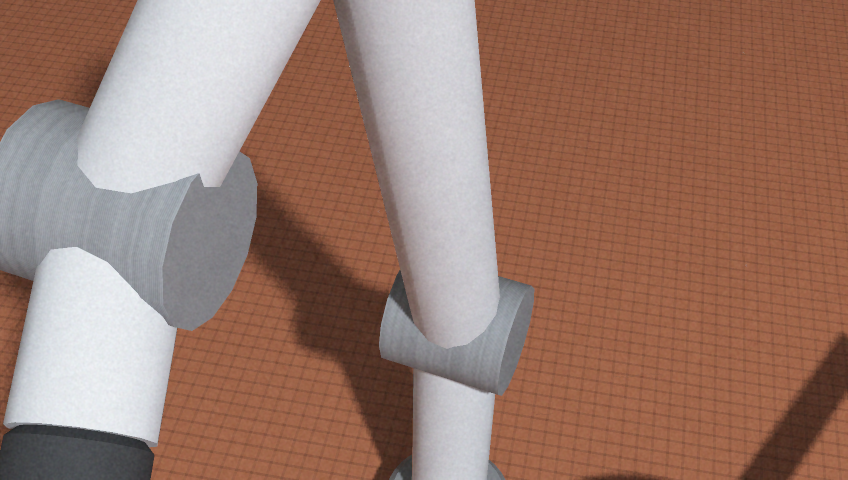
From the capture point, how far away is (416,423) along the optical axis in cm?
62.3

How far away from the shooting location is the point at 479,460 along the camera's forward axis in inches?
25.05

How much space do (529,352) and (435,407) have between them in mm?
229

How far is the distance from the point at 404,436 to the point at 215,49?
0.496 metres

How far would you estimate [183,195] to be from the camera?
32.2cm

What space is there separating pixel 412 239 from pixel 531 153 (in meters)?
0.529

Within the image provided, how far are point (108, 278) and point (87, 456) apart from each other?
0.167ft

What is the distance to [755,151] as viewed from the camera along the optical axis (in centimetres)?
98.2

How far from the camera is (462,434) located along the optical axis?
23.97 inches

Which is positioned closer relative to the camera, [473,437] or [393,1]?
[393,1]

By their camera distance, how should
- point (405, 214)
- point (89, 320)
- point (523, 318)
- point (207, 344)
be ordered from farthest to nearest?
point (207, 344), point (523, 318), point (405, 214), point (89, 320)

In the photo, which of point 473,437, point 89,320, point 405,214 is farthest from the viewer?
point 473,437

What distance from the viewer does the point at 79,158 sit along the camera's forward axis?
1.085 feet

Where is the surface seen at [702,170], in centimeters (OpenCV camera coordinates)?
(23.8, -5.9, 96.3)

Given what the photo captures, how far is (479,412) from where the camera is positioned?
1.973 ft

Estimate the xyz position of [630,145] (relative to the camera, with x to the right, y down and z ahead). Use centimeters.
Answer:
(18.1, -8.3, 98.5)

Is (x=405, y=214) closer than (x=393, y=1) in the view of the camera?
No

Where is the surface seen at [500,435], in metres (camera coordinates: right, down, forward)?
(0.052, 0.132, 0.762)

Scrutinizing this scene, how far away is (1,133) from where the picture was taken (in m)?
0.982

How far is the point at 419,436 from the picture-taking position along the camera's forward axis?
0.627m

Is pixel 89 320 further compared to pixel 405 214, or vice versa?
pixel 405 214

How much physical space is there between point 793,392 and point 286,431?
1.164ft

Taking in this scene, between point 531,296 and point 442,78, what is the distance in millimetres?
231
